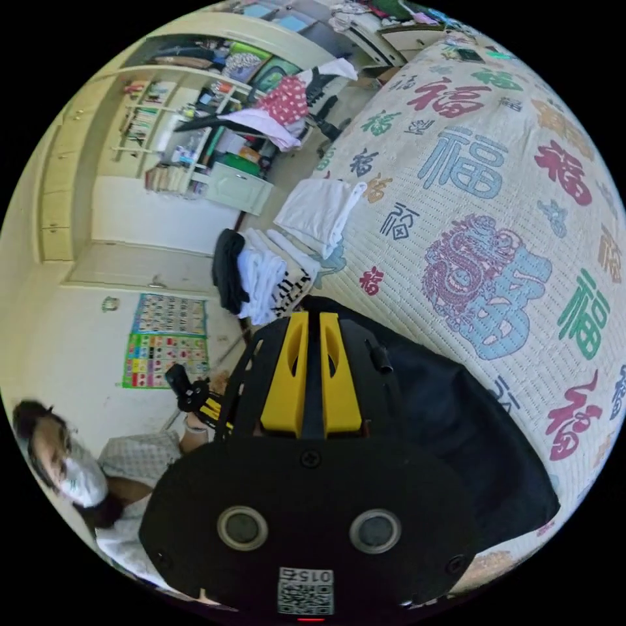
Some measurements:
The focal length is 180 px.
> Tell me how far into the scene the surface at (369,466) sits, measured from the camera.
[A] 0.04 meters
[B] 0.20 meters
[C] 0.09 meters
[A] 0.04 meters
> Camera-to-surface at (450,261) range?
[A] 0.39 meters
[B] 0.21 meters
[B] 0.21 meters
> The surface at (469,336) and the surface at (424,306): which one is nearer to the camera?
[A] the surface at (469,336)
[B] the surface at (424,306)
[A] the surface at (469,336)
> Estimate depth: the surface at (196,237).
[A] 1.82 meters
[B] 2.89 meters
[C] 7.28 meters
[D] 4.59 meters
[A] 1.82 meters
